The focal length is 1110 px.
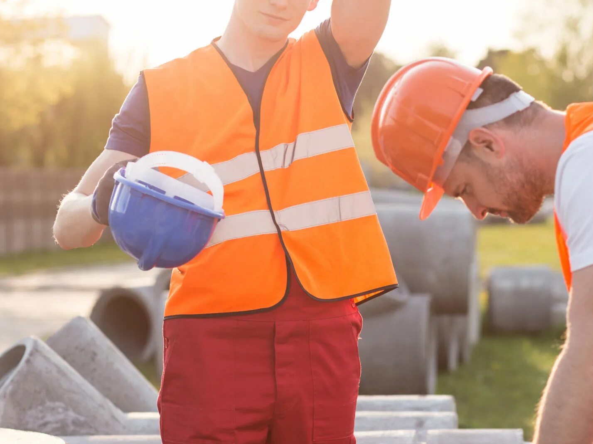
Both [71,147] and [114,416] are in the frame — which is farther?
[71,147]

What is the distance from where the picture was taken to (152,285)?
1005 cm

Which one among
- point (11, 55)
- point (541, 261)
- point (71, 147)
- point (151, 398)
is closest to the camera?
point (151, 398)

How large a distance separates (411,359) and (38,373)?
13.2ft

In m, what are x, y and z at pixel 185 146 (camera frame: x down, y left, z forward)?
(-0.23, 0.33, 3.34)

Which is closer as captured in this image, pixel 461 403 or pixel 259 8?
pixel 259 8

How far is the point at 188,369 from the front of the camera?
322 centimetres

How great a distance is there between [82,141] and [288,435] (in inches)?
1337

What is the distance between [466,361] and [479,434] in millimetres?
5874

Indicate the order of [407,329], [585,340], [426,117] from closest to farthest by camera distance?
[585,340]
[426,117]
[407,329]

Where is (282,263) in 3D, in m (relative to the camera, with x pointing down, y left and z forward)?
(0.12, 0.04, 3.25)

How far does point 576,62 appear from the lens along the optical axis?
56.4m

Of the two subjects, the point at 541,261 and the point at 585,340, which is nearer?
the point at 585,340

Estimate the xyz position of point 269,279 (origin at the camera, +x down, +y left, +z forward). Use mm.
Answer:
(167, 79, 3214)

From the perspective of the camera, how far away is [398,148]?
2750mm

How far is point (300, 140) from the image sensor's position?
11.0ft

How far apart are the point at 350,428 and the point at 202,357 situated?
49cm

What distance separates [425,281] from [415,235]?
1.36 feet

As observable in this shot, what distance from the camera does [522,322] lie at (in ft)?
39.5

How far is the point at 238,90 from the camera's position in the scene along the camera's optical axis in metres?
3.36

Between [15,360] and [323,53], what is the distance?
108 inches

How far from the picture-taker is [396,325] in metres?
8.42

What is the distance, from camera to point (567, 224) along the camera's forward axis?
7.52 feet
